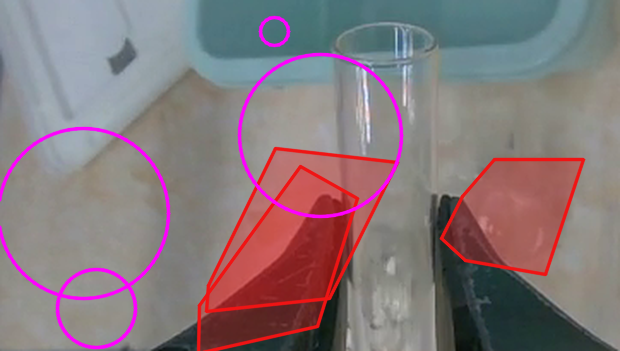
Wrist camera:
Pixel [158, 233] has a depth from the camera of 600 millimetres.
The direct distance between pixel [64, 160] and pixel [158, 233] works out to 122 millimetres.
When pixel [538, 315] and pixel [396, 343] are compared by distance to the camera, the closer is pixel [538, 315].
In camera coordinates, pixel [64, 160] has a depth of 659 millimetres.
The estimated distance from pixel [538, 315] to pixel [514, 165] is 361 millimetres.
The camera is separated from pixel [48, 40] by 685 millimetres.
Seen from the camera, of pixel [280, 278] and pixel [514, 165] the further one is pixel [514, 165].
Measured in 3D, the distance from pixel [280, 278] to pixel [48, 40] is 637 millimetres.
